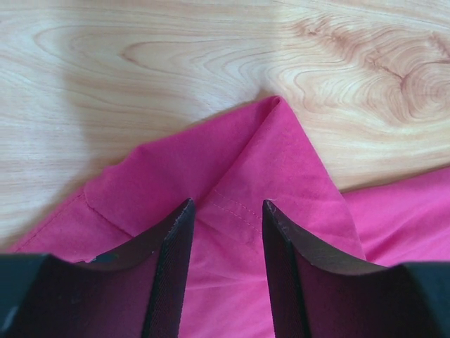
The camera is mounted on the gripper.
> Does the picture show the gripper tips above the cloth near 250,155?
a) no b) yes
a) no
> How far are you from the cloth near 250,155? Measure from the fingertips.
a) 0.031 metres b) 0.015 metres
a) 0.031 metres
